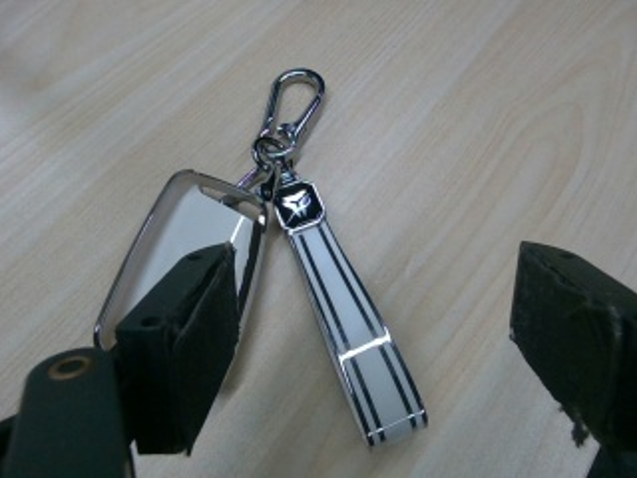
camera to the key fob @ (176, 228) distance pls 144 millimeters.
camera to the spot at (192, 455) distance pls 128 millimeters.
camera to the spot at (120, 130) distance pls 172 millimeters.
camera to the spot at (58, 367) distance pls 66 millimeters.
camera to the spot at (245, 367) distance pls 137 millimeters.
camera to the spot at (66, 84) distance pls 181 millimeters.
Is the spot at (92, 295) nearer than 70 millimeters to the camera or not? Nope.
